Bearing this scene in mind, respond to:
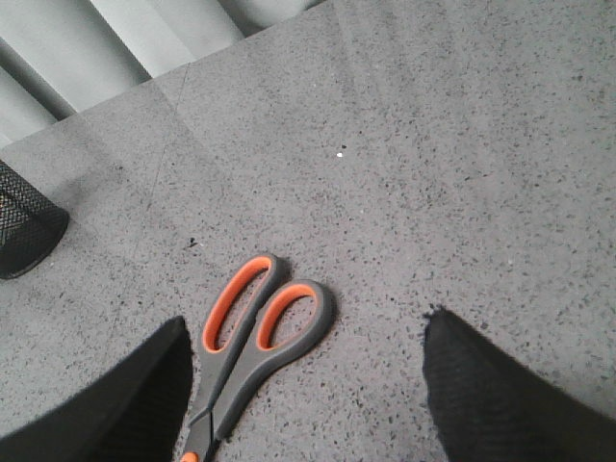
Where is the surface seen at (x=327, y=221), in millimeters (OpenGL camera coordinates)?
(11, -1, -310)

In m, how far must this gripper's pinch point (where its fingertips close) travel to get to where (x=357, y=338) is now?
0.135

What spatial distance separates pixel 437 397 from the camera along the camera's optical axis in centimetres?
10.6

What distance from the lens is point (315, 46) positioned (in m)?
0.469

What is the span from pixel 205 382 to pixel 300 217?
0.122 metres

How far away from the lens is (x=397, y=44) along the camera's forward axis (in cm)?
40.8

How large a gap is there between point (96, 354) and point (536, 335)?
0.896 feet

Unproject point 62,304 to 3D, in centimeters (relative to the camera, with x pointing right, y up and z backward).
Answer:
(-19.7, -6.6, -37.6)

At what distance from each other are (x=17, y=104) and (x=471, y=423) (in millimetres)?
704

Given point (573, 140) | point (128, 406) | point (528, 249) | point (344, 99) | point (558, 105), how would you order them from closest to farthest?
point (128, 406), point (528, 249), point (573, 140), point (558, 105), point (344, 99)

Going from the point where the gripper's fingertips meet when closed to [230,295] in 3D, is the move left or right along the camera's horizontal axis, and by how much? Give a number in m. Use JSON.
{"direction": "left", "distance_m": 0.052}

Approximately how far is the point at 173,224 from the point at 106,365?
11.7 cm

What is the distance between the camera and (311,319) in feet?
0.839

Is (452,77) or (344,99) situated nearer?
(452,77)

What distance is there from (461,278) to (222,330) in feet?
0.474

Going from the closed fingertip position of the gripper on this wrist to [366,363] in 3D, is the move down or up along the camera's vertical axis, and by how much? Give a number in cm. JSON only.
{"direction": "down", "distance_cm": 3.9}

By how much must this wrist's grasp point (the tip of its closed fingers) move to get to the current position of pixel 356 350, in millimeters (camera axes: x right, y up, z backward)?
(22, -35, -126)

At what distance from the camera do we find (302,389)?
0.242m

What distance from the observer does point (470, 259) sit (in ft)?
0.814

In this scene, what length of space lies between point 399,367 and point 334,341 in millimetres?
39

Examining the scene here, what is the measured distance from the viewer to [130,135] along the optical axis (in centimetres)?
52.1

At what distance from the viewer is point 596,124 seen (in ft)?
0.879

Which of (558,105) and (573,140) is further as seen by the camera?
(558,105)

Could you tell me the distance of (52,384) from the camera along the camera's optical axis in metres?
0.323

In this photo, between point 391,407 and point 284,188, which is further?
point 284,188

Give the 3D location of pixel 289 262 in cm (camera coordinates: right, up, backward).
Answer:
(-1.4, -2.7, -30.3)

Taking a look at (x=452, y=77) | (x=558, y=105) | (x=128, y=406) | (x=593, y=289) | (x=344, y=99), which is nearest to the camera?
(x=128, y=406)
